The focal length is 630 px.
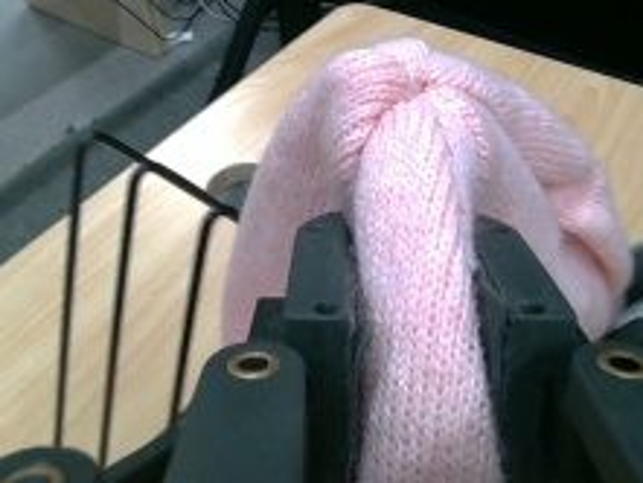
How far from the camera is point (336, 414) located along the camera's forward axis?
0.260 feet

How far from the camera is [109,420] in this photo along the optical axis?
32.3cm

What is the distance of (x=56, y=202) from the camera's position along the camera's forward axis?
1294 mm

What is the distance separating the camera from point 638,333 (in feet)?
0.714

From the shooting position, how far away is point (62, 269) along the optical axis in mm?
401

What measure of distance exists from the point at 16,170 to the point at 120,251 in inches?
44.51

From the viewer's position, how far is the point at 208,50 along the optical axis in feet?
5.345

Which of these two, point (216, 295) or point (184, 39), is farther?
point (184, 39)

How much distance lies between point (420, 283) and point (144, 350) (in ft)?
0.981

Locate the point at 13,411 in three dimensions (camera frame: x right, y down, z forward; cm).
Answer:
(-16.2, 9.0, 33.7)

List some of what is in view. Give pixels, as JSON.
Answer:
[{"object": "pink hat", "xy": [420, 173]}]

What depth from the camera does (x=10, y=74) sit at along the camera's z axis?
1.610 metres

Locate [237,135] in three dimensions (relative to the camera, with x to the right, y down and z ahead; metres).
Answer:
(-0.062, -0.079, 0.472)

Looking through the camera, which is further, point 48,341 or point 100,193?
point 100,193

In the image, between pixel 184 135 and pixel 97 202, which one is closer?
pixel 97 202

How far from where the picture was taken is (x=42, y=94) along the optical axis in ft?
5.066

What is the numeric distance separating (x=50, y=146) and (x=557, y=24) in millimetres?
1118

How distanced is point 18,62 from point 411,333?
1.821 m
